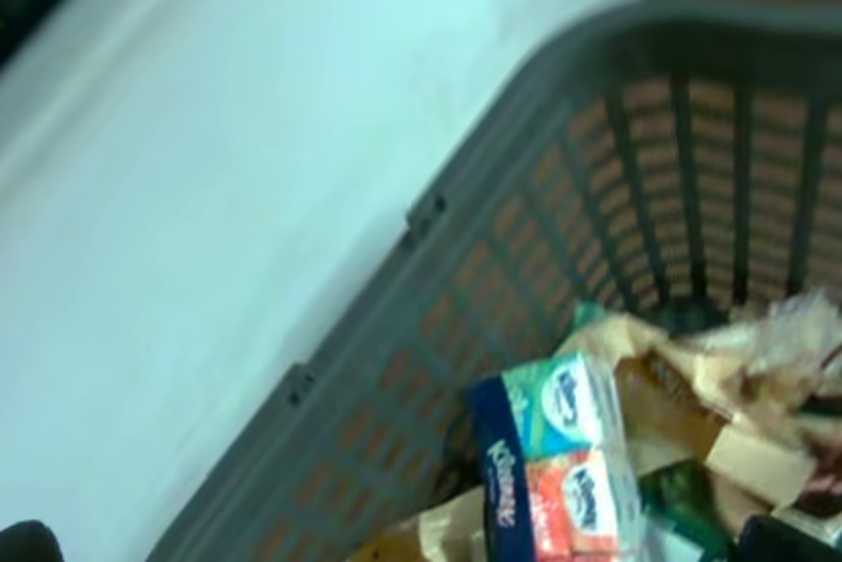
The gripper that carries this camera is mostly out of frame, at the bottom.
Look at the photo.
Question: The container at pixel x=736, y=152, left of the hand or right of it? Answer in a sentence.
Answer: Relative to my fingers, the container is on my right.

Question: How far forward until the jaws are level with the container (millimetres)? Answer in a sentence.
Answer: The remaining forward travel before the fingers are even with the container is 295 millimeters.

